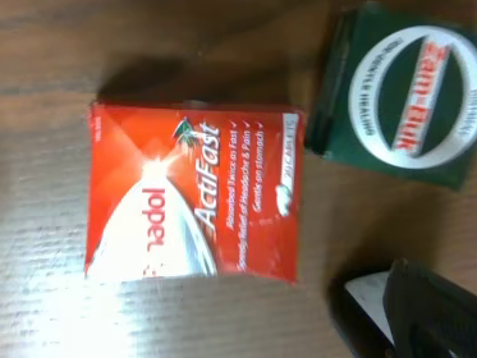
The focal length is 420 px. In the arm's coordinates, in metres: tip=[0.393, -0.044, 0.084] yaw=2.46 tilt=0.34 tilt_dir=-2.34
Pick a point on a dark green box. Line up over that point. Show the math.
Dark green box: at (417, 69)
Spot straight below the gripper: (174, 212)
Error right in the picture ~ 0.094 m
Error up in the picture ~ 0.056 m
Picture right, in the arm's axes = (cos(yaw), sin(yaw)) = (cos(2.46), sin(2.46)) = (-0.777, 0.630)
Picture up, in the arm's axes = (-sin(yaw), cos(yaw)) = (-0.630, -0.777)
Move = error right * picture right + error up * picture up = 0.094 * (-0.777, 0.630) + 0.056 * (-0.630, -0.777) = (-0.108, 0.016) m
New position = tip + move = (0.393, -0.044) + (-0.108, 0.016) = (0.285, -0.028) m
Distance to move = sqrt((-0.108)**2 + 0.016**2) = 0.109 m
Lined up before the move (within 0.02 m)? 0.109 >= 0.02, so no
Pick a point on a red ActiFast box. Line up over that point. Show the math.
Red ActiFast box: at (198, 166)
Spot straight below the gripper: (174, 212)
Error right in the picture ~ 0.010 m
Error up in the picture ~ 0.018 m
Picture right, in the arm's axes = (cos(yaw), sin(yaw)) = (cos(2.46), sin(2.46)) = (-0.777, 0.630)
Picture up, in the arm's axes = (-sin(yaw), cos(yaw)) = (-0.630, -0.777)
Move = error right * picture right + error up * picture up = 0.010 * (-0.777, 0.630) + 0.018 * (-0.630, -0.777) = (-0.019, -0.008) m
New position = tip + move = (0.393, -0.044) + (-0.019, -0.008) = (0.374, -0.052) m
Distance to move = sqrt((-0.019)**2 + (-0.008)**2) = 0.021 m
Lined up before the move (within 0.02 m)? 0.021 >= 0.02, so no
